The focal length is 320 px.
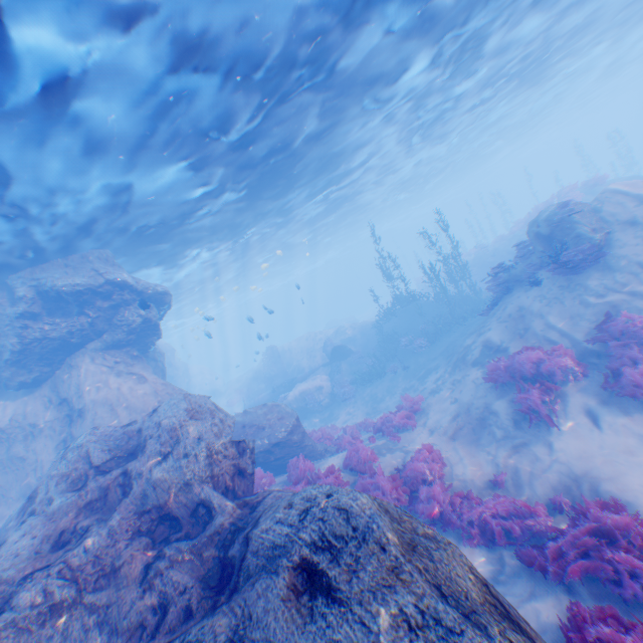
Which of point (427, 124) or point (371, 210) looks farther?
point (371, 210)

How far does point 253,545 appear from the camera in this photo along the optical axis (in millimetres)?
4578

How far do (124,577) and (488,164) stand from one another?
67.6 metres

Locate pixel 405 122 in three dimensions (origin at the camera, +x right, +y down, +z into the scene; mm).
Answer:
(4974, -11825, 19062)

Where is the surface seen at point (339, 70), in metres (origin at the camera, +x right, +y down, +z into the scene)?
(0.63, -8.96, 11.49)

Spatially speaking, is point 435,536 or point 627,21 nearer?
point 435,536

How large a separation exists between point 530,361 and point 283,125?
12586 millimetres

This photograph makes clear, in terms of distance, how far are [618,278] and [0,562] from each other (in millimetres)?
17096

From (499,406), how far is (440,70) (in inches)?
608

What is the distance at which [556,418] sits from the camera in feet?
28.5

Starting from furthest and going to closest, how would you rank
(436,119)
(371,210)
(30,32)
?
(371,210) > (436,119) > (30,32)

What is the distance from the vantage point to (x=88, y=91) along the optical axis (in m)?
7.62

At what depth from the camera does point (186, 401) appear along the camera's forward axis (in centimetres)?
899

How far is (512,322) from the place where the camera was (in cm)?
1255

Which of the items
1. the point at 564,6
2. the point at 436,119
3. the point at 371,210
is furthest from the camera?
the point at 371,210

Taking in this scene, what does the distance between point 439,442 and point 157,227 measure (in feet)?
51.9

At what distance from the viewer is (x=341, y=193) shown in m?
26.7

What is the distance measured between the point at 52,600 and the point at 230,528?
285 centimetres

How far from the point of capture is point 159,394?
13.5 meters

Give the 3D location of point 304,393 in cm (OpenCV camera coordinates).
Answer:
(-120, 521, 2330)

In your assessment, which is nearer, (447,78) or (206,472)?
(206,472)

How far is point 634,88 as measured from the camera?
57281 millimetres

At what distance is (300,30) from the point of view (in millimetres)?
8992
